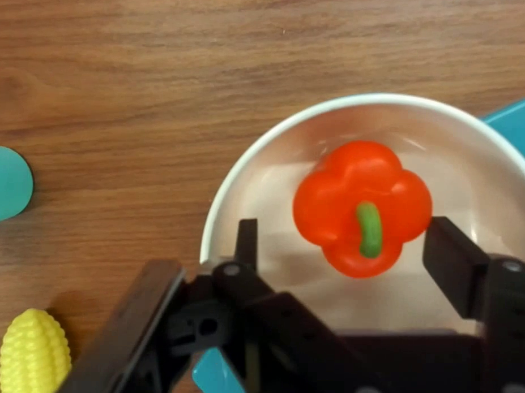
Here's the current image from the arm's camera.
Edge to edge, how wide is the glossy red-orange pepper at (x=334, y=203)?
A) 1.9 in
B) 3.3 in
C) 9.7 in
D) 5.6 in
A

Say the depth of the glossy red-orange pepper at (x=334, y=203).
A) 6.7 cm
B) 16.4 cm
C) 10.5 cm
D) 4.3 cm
B

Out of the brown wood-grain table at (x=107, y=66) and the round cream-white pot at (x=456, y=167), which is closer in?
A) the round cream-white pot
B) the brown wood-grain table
A

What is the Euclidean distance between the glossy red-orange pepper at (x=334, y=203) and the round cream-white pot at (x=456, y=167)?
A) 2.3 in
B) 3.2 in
A

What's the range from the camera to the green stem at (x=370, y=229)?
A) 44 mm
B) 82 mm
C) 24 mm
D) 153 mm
D

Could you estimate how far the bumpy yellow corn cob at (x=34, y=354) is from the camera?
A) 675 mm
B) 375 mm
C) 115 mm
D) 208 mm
D

